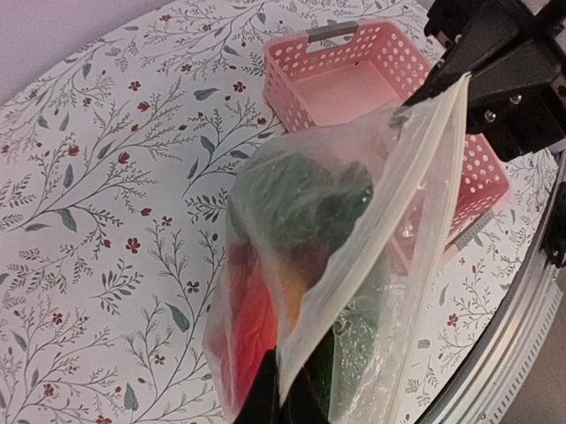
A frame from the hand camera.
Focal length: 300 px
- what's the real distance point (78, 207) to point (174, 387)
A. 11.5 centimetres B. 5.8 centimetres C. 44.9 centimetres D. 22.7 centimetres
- D
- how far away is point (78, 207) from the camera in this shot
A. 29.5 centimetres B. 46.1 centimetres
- A
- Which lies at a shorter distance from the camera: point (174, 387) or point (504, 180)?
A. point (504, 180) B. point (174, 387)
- B
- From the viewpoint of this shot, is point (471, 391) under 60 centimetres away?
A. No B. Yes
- B
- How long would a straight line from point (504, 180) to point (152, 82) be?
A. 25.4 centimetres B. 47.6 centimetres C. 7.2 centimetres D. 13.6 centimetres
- B
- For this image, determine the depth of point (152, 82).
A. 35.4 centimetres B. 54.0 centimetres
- A
